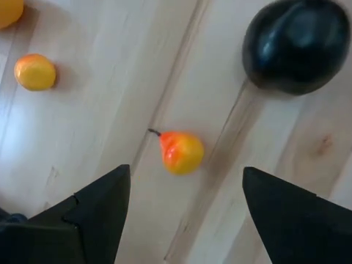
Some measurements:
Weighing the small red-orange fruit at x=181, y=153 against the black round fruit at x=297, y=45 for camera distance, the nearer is the black round fruit.
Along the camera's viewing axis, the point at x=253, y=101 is 0.18 metres out.
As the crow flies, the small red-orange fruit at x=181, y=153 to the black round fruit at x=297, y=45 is 0.09 metres.
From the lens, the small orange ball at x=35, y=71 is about 0.20 metres away.
